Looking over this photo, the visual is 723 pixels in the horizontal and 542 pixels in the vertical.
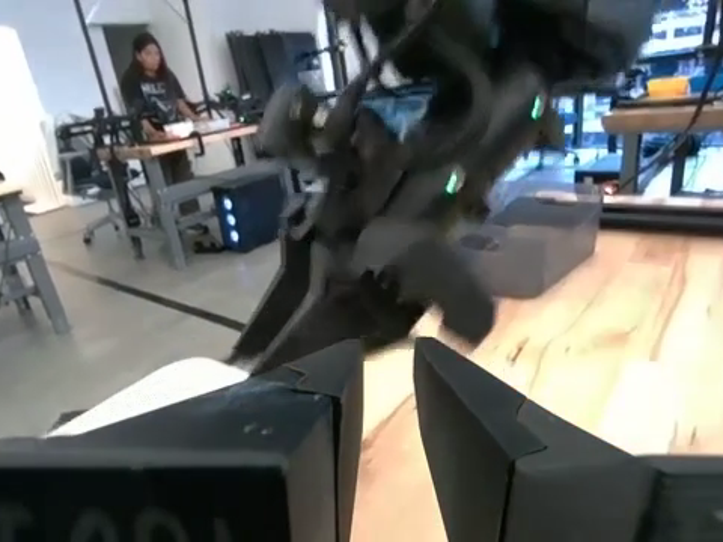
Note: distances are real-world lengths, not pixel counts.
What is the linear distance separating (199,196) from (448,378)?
380.5 centimetres

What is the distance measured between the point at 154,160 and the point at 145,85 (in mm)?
617

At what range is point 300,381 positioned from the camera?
78mm

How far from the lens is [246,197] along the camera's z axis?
3532 millimetres

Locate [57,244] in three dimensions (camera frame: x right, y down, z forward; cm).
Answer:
(-288.5, -25.0, 448.9)

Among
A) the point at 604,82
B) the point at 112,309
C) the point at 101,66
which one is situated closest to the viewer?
the point at 604,82

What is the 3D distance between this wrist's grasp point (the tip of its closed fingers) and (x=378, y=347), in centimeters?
12.6

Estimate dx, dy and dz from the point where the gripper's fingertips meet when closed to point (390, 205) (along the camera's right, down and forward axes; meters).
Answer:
(0.008, -0.051, 0.124)

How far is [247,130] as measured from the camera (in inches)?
143.46

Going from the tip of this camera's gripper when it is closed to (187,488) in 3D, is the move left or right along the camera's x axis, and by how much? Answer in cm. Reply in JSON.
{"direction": "left", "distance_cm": 1.8}

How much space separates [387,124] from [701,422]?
0.298m

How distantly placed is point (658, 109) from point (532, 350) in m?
1.783

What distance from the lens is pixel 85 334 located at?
263.2 cm

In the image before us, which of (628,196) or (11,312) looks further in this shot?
(11,312)

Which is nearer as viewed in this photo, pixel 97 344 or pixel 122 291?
pixel 97 344

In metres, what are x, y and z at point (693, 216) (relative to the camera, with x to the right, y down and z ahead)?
(0.442, -0.073, 0.665)

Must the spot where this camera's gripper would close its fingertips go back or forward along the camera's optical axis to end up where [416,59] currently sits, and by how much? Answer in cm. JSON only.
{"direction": "forward", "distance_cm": 11.1}

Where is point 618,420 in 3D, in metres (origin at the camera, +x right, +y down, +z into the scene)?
(0.180, 0.105, 0.347)

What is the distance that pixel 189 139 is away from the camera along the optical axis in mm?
3334

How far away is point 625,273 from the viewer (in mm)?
567

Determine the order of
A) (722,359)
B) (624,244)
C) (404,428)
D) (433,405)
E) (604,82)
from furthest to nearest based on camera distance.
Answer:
(624,244) → (722,359) → (404,428) → (604,82) → (433,405)

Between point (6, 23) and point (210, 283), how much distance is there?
2.798 metres

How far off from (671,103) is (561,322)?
1.781 m

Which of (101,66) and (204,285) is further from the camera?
(101,66)

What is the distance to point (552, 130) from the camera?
0.838 ft

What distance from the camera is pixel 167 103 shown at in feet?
11.320

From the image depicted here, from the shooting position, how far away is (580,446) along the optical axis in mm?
61
